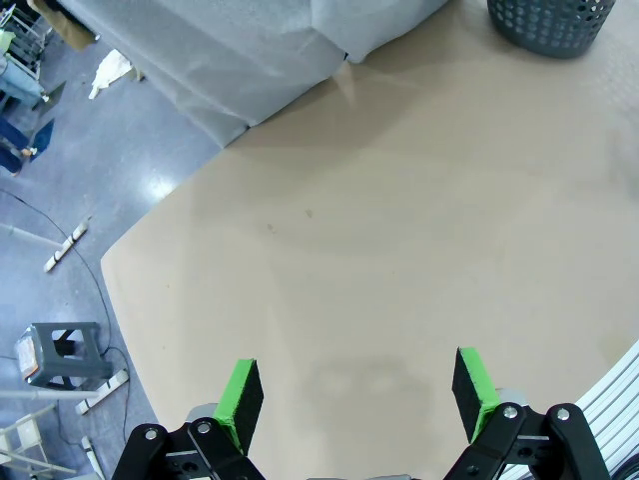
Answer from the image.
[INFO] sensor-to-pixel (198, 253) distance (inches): 20.5
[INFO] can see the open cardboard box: no
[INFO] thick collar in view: no
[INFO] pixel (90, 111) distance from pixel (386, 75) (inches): 98.5
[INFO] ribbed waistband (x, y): not in frame
